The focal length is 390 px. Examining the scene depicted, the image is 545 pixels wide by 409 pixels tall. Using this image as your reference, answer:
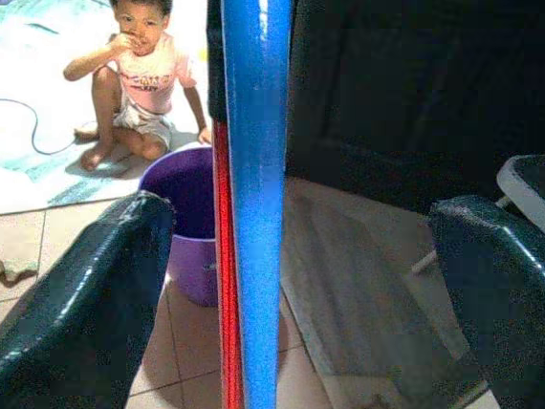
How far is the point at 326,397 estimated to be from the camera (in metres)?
0.804

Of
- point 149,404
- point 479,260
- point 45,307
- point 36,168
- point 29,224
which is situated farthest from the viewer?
point 36,168

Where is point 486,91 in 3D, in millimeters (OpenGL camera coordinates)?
(490, 260, -872)

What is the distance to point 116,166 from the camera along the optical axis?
3.986 ft

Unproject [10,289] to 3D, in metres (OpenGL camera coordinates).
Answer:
(-0.604, -0.195, -0.911)

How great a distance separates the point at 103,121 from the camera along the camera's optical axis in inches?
47.28

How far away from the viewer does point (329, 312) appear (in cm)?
91.5

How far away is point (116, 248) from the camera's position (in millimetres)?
69

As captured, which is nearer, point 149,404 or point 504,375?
point 504,375

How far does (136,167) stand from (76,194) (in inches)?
7.40

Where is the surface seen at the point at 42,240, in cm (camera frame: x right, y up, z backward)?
(-59.4, -9.2, -101.2)

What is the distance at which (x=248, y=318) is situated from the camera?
0.182 meters

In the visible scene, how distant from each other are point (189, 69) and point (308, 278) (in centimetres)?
72.5

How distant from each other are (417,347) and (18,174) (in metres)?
1.195

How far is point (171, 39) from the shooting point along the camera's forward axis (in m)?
1.121

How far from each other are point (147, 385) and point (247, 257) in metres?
0.769

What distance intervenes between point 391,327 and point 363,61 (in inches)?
24.84

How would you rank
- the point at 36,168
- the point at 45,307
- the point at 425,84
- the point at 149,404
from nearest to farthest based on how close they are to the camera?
the point at 45,307 → the point at 149,404 → the point at 425,84 → the point at 36,168

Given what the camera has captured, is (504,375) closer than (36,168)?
Yes

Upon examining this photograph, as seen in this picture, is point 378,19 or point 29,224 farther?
point 29,224

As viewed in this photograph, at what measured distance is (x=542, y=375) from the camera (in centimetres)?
6.3

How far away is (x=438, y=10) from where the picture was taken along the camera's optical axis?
2.674 feet
